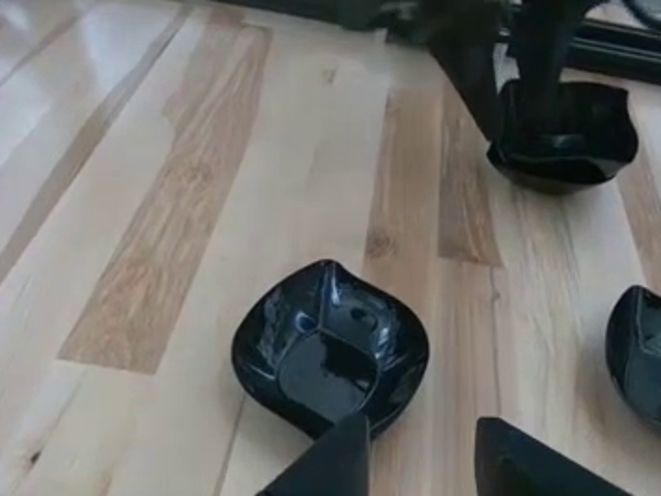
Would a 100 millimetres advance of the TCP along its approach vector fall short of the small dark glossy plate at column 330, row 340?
Yep.
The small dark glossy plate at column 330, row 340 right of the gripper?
Nope.
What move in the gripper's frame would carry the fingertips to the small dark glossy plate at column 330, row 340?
Left 27 millimetres; down 48 millimetres; forward 175 millimetres.
